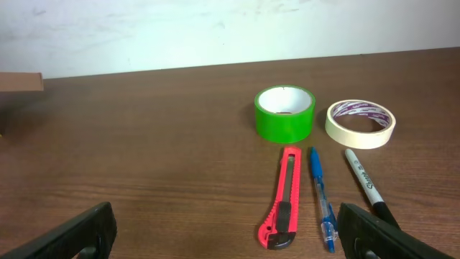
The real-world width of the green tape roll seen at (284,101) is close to 8.2 cm.
